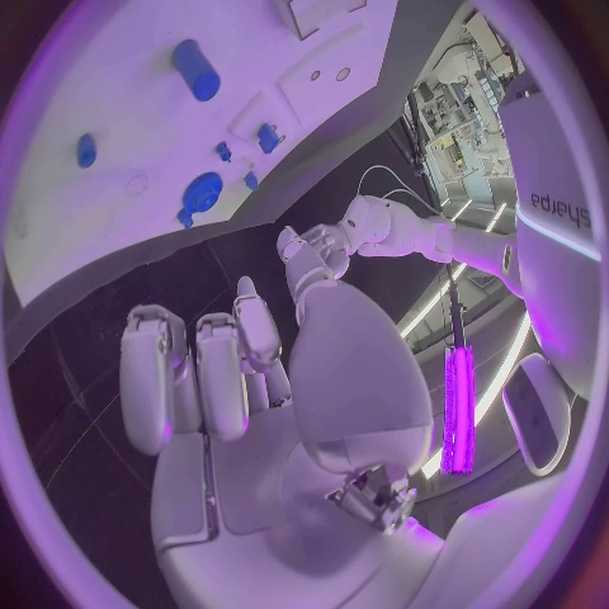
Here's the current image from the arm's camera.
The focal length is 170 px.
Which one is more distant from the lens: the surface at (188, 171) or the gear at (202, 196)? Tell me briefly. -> The gear at (202, 196), I'd say.
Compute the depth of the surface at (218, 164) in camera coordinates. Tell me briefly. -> 189 mm, roughly.
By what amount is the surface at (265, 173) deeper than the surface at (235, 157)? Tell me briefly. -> Approximately 109 mm.
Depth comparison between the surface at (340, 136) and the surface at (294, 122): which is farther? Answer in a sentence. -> The surface at (340, 136) is further away.
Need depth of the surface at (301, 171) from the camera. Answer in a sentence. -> The camera is 441 mm from the surface at (301, 171).
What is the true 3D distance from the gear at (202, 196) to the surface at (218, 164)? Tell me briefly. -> Roughly 42 mm.
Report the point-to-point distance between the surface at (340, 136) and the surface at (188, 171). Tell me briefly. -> approx 379 mm
